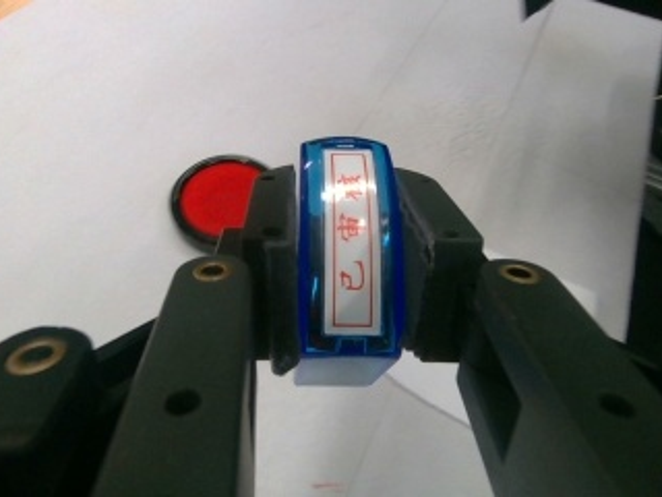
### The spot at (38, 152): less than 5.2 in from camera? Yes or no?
no

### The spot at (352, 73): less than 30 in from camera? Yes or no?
yes

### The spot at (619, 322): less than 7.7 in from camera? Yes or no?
no

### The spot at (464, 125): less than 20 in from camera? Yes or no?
yes

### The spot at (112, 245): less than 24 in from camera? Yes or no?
yes

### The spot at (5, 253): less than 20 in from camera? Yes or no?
yes

